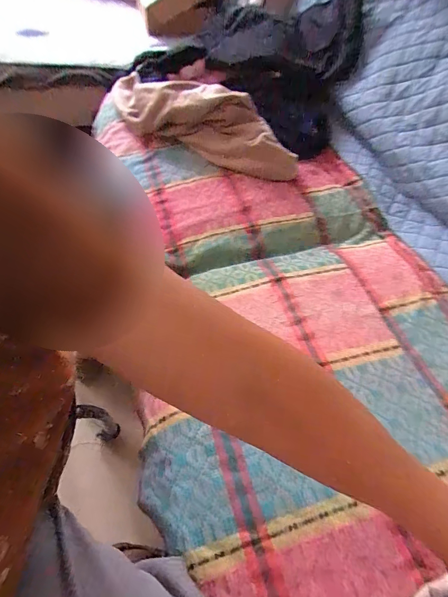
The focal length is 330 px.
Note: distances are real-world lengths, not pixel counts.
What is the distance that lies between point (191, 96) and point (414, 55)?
477 millimetres

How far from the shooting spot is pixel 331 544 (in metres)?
0.36

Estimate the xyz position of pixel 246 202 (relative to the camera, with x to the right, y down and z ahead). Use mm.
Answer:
(47, -198, 684)

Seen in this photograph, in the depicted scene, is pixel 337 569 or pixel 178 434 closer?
pixel 337 569

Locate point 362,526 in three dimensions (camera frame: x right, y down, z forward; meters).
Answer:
(0.153, 0.253, 0.366)

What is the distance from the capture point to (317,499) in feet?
1.24

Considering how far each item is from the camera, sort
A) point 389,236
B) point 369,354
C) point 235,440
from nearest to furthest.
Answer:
point 235,440 → point 369,354 → point 389,236

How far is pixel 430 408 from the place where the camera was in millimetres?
447

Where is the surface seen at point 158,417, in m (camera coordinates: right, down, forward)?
(-0.093, 0.168, 0.464)

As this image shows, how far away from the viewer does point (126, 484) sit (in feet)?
2.37

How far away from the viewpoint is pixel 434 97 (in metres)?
0.64

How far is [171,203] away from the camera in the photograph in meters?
0.69

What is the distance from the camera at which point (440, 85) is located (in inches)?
25.15

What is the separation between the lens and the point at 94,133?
0.97 metres

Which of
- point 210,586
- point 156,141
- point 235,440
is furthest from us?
point 156,141

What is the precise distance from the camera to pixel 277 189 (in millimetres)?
724

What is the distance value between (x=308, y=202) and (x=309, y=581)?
626 mm

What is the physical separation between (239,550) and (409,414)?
27.3cm

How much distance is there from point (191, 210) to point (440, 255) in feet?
1.60

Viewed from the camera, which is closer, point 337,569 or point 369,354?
point 337,569

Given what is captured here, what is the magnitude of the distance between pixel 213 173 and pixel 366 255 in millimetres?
371

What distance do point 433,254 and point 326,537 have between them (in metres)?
0.52
